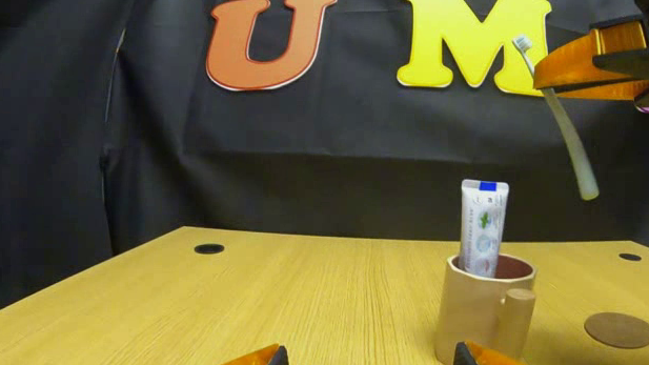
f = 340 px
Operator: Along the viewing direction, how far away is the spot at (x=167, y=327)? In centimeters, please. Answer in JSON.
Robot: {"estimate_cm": 27.5}
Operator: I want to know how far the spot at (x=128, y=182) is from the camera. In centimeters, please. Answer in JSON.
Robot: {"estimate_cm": 69.2}
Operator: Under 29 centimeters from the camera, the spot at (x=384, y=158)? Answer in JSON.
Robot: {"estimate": false}
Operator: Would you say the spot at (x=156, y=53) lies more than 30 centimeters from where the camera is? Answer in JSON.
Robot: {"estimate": true}
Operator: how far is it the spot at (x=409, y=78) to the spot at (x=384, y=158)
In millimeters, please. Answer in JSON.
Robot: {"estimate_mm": 187}
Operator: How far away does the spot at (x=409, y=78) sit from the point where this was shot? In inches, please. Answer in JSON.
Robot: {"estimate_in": 24.0}
